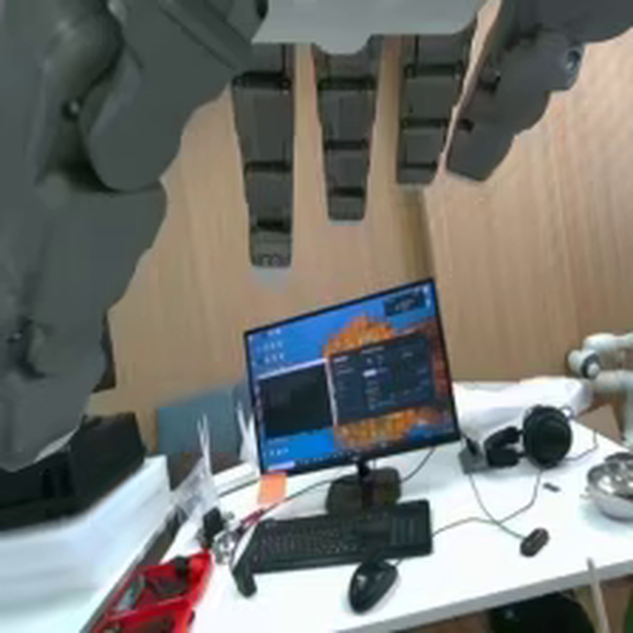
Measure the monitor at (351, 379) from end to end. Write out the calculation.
True size ≈ 54.7 cm
Edges: (254, 396), (449, 362)
Apparent size = sqrt((449 - 254)^2 + (396 - 362)^2) = 198 px
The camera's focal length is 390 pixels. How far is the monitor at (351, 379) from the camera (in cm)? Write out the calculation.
Depth = focal length * true size / apparent size = 390 * 54.7 / 198 = 107.7 cm
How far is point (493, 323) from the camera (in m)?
2.54
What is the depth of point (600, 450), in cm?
96.7
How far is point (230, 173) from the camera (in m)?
2.80
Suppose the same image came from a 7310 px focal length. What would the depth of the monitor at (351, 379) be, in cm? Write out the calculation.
Depth = focal length * true size / apparent size = 7310 * 54.7 / 198 = 2019.5 cm
